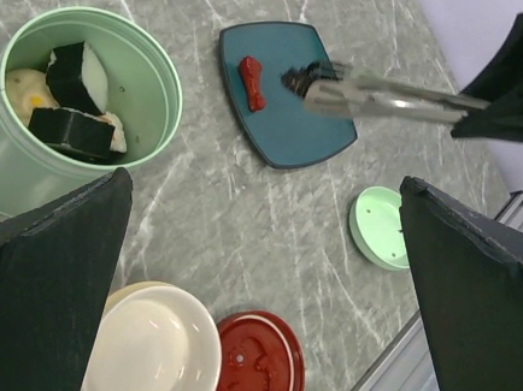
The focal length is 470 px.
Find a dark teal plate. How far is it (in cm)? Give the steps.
Pixel: (291, 137)
Opposite edges: (257, 23), (312, 164)
Size in the image = √((312 - 257)² + (164 - 23)²) = 151 px
Actual size ≈ 18.7 cm
Depth = focal length × actual size / size in the image = 470 × 18.7 / 151 = 58.2 cm
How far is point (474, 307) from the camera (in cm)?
9.2
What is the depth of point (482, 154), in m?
0.901
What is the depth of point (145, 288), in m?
0.363
